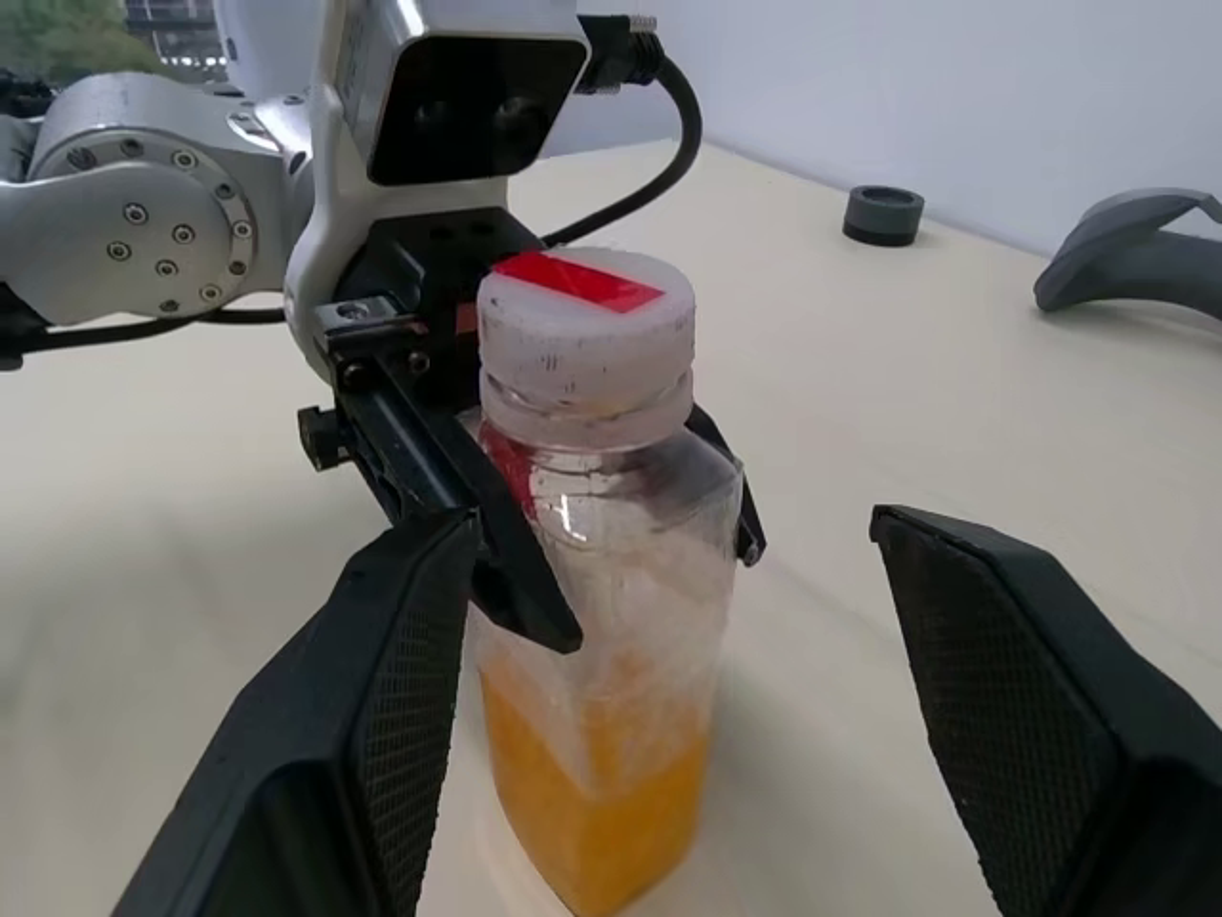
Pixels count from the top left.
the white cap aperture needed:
3.6 centimetres
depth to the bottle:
13.2 centimetres
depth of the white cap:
11.8 centimetres
